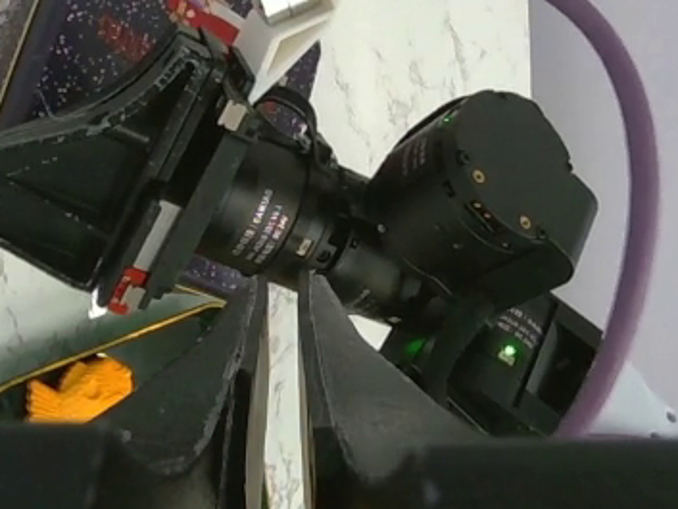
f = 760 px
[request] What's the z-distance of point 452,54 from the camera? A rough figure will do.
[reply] about 69 cm
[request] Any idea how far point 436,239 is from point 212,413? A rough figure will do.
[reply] about 19 cm
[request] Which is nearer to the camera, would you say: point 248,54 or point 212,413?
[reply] point 212,413
